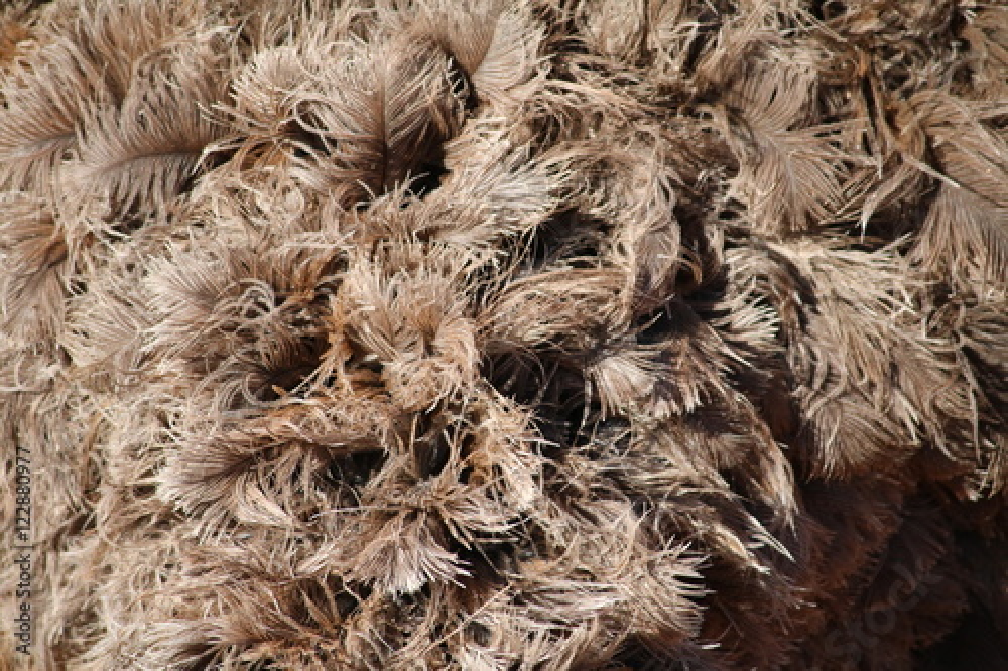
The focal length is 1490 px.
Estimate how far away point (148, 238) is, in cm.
91.9
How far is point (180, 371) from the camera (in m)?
0.870
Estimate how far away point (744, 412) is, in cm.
89.5
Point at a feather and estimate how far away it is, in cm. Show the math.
Pixel: (380, 117)
Edge pixels: (319, 172), (444, 57)
Span in the image = √((444 - 319)² + (172 - 57)²) = 170 px
Physical span ≈ 10.0 cm
Depth = focal length × physical span / span in the image = 1490 × 10.0 / 170 = 87.6 cm
